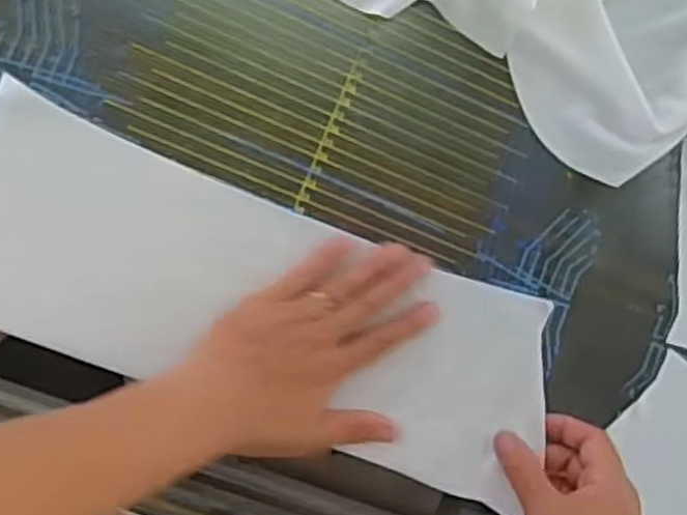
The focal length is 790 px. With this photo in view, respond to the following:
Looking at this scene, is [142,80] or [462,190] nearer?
[142,80]

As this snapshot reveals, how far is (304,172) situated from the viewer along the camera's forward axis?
529 mm

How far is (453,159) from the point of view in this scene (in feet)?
1.81

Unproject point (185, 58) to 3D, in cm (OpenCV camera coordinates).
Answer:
(-10.3, -13.0, 50.7)

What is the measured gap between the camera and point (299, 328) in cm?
50.3

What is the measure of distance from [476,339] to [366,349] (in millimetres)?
84

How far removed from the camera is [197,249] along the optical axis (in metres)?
0.55

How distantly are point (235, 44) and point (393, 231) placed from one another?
16.5 cm

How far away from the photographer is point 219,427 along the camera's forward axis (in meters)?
0.47

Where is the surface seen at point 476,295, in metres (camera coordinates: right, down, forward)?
(0.094, 0.026, 0.563)

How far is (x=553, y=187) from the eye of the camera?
565 millimetres

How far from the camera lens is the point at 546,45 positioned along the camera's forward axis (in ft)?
1.77

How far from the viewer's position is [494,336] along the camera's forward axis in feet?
1.88

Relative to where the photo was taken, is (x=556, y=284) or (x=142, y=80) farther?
(x=556, y=284)

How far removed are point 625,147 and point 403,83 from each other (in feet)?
0.55

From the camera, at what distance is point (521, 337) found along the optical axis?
574 millimetres

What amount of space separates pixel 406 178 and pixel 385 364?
12.8cm

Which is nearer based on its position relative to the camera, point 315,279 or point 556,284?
point 315,279

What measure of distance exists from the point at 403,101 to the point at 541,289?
0.17 m

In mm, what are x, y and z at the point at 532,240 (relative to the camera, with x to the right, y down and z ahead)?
(135, -12, 567)

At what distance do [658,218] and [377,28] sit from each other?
25.7cm
